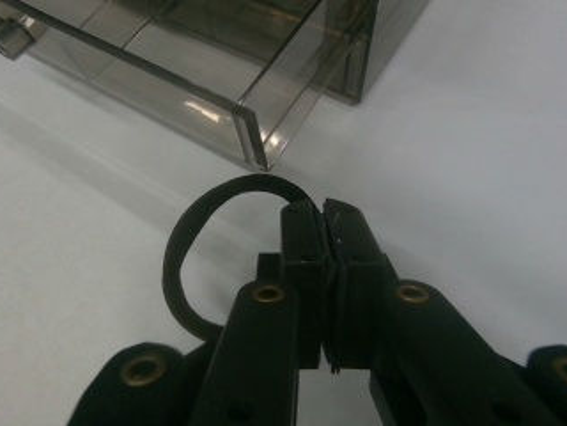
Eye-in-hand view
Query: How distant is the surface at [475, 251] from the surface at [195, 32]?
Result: 17.1 centimetres.
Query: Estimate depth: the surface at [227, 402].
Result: 5.0 centimetres.
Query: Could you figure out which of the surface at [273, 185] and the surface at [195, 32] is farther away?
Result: The surface at [195, 32].
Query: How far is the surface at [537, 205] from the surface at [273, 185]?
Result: 10.7 centimetres.
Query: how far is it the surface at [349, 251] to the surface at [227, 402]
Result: 4.1 centimetres.
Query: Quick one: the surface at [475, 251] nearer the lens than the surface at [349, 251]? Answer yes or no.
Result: No.
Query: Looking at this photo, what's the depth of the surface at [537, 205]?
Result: 15.2 centimetres.
